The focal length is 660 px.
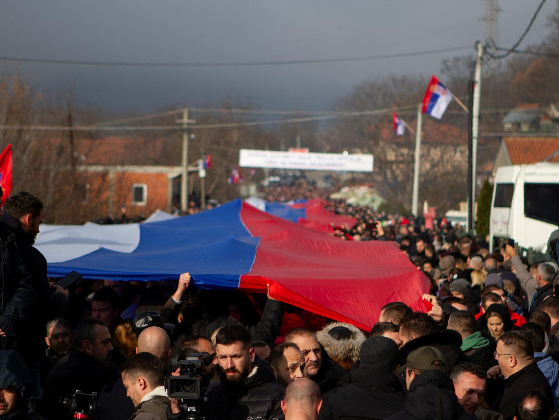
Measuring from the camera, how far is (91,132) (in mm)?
43510

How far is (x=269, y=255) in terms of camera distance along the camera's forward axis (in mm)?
8823

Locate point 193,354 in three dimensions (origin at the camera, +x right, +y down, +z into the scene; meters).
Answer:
(-0.49, 0.81, 3.73)

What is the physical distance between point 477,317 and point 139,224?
6477mm

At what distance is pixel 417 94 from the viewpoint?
55264 mm

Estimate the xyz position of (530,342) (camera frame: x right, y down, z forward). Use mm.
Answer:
(1872, 987, 4897)

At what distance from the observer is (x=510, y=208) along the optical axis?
16.9 m

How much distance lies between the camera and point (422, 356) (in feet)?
13.8

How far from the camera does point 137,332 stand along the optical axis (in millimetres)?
5743

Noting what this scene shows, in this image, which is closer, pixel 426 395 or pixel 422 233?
pixel 426 395

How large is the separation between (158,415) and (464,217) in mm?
30077

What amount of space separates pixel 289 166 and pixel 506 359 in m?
37.9

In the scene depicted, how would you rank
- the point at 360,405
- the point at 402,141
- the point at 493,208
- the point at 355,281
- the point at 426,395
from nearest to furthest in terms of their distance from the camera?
the point at 426,395
the point at 360,405
the point at 355,281
the point at 493,208
the point at 402,141

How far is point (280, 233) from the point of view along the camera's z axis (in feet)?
34.5

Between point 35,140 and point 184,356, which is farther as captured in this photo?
point 35,140

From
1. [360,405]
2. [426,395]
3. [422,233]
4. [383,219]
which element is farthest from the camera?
[383,219]

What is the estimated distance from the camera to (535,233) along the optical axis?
630 inches

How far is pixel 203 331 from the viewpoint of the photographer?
6.69 meters

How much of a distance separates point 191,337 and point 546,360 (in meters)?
2.84

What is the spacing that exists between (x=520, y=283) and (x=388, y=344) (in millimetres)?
5613

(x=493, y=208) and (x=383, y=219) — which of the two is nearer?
(x=493, y=208)

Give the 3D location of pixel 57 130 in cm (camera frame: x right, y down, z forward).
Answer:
(-1193, -427, 3569)

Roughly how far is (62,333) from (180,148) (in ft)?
188
